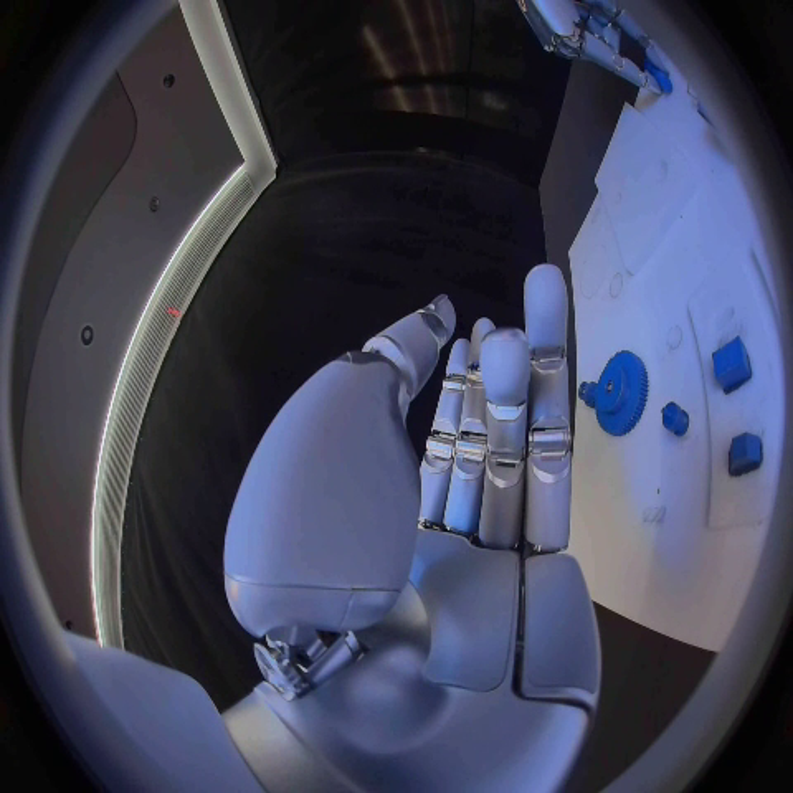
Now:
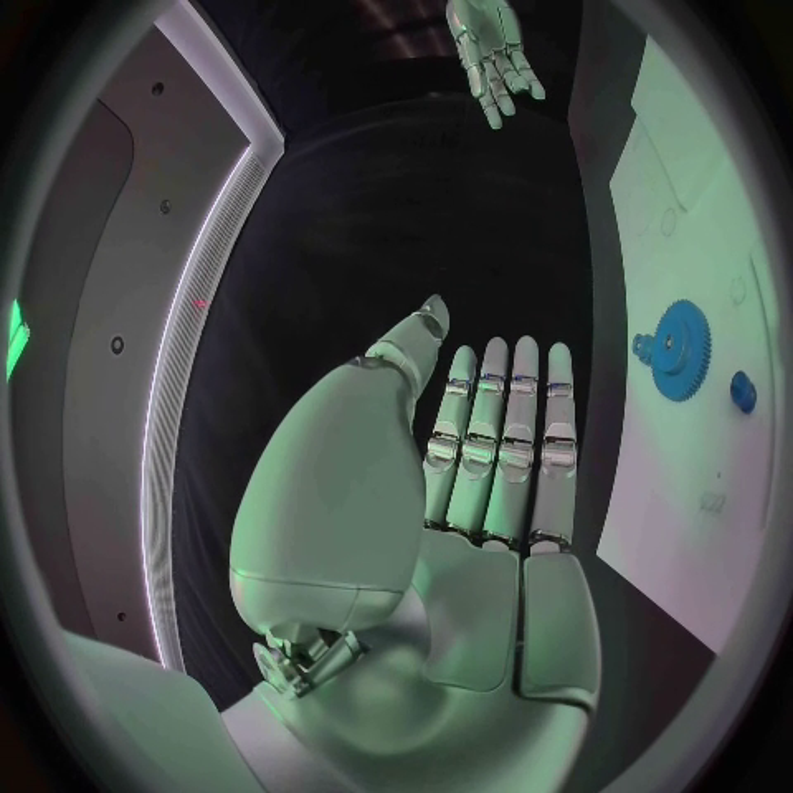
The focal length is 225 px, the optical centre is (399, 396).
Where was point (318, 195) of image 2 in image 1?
[302, 227]
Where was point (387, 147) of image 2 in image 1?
[372, 193]
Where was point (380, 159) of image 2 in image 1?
[365, 203]
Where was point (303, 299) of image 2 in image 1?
[277, 327]
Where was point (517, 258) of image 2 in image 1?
[484, 311]
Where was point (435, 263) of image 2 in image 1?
[407, 309]
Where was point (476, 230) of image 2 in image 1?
[447, 282]
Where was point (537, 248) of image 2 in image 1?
[503, 302]
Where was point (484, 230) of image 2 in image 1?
[455, 282]
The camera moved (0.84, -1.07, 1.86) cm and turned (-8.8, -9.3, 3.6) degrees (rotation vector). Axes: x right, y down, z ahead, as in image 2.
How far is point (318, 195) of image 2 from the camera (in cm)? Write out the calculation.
In image 1: (302, 227)
Lens distortion: too large to triangulate
Depth: about 75.4 cm
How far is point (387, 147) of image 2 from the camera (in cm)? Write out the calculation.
In image 1: (372, 193)
Lens distortion: too large to triangulate
Depth: about 67.0 cm
